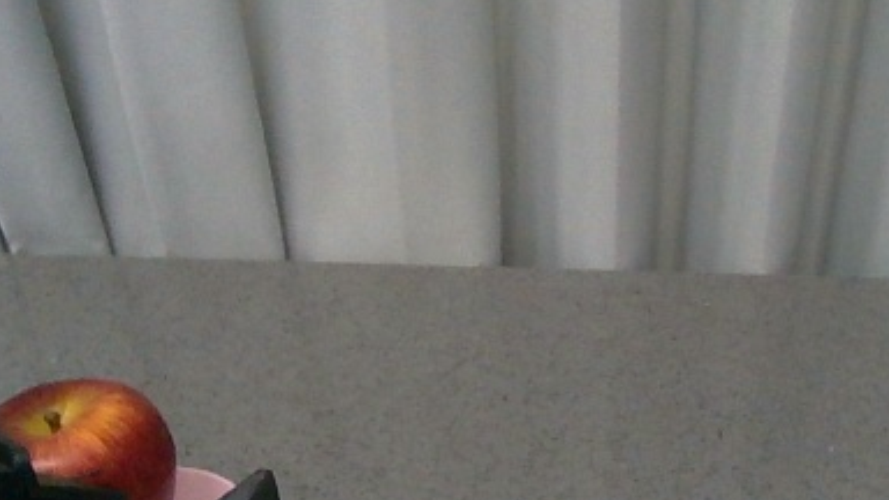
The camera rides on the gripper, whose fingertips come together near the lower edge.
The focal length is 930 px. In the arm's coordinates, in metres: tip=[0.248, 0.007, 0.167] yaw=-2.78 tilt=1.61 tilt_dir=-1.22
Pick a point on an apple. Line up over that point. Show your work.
Apple: pixel (89, 431)
Where the gripper would land: below the picture
Offset right in the picture ≈ -0.195 m
Offset up in the picture ≈ 0.211 m
Picture right, in the arm's axes = (cos(yaw), sin(yaw)) = (cos(-2.78), sin(-2.78)) = (-0.935, -0.354)
Picture up, in the arm's axes = (-sin(yaw), cos(yaw)) = (0.354, -0.935)
Move = offset right · picture right + offset up · picture up = -0.195 · (-0.935, -0.354) + 0.211 · (0.354, -0.935) = (0.257, -0.128) m
Target = tip + move = (0.248, 0.007) + (0.257, -0.128) = (0.505, -0.121) m
Distance to move = √(0.257² + (-0.128)²) = 0.287 m
Lined up before the move (within 0.02 m)? 0.287 ≥ 0.02, so no
